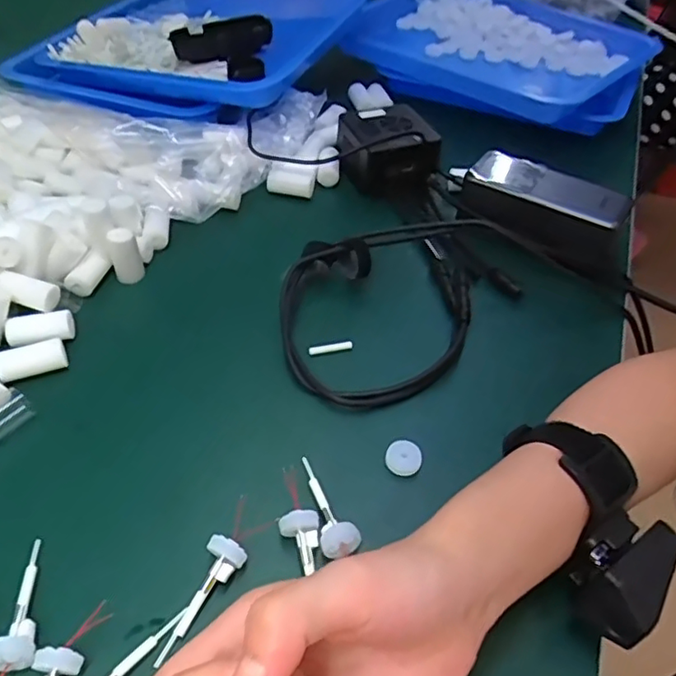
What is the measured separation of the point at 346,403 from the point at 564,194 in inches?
9.92

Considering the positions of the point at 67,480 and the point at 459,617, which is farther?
the point at 67,480

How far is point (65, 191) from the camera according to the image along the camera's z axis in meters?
0.519

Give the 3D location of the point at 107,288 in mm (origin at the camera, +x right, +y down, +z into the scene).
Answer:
(-178, -38, 456)

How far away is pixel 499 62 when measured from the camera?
69.8 centimetres

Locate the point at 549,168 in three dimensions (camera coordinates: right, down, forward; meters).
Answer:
(0.175, -0.140, 0.491)

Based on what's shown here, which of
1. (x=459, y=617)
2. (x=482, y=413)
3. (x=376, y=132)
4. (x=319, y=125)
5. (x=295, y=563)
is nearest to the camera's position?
(x=459, y=617)

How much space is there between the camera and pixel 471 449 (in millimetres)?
367

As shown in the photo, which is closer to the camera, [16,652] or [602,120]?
[16,652]

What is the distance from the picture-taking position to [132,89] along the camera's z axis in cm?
61.6

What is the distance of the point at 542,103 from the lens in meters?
0.589

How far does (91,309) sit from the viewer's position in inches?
17.36

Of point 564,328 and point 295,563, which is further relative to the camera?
point 564,328

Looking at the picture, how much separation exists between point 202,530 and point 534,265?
0.315 m

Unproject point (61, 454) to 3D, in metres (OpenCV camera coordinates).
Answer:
(-0.165, 0.069, 0.349)

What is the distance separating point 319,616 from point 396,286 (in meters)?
0.313

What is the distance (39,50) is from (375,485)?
0.643 meters

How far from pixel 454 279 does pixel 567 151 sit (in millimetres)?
320

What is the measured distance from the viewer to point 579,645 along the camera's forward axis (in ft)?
0.912

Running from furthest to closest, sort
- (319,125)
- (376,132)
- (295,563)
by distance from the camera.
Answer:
(319,125) > (376,132) > (295,563)

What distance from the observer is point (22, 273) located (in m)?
0.414

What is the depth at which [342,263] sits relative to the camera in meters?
0.459

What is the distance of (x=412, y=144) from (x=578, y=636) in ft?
1.326
